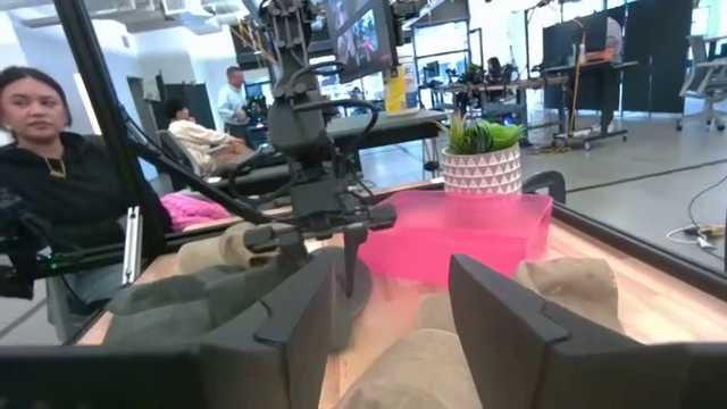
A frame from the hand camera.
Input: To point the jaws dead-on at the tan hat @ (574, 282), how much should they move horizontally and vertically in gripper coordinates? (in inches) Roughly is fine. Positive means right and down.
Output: [7, 5]
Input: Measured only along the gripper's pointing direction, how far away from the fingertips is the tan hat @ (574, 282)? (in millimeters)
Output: 200
